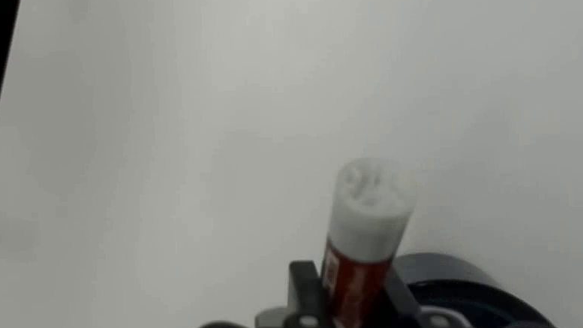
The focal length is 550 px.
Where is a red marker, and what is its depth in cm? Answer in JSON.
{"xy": [374, 197], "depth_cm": 12.0}
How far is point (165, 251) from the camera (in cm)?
34.7
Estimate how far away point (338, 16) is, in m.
0.306
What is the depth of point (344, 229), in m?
0.123
